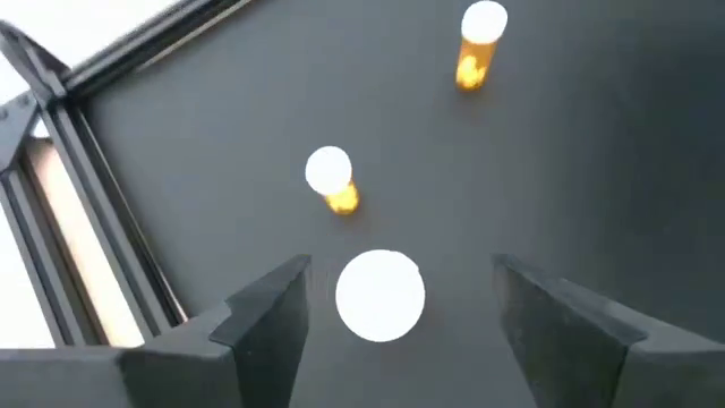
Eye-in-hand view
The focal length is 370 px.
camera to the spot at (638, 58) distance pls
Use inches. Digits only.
11.5
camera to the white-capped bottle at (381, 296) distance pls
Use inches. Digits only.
7.5
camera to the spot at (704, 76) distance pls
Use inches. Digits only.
11.1
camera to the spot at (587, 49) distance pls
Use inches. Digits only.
11.7
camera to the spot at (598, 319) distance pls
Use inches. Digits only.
2.6
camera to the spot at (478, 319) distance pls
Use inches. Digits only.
9.7
